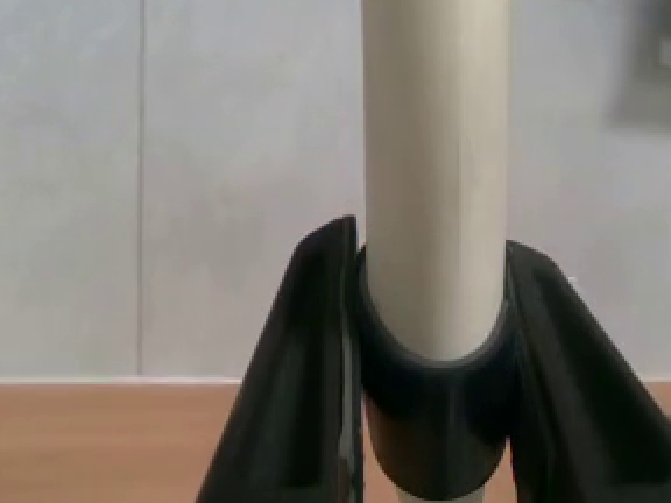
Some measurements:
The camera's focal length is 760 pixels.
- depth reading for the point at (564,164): 74.2 centimetres
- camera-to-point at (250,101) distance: 68.4 centimetres
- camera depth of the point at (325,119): 70.3 centimetres
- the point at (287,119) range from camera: 69.7 centimetres
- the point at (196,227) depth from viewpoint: 73.0 centimetres
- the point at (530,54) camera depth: 67.9 centimetres
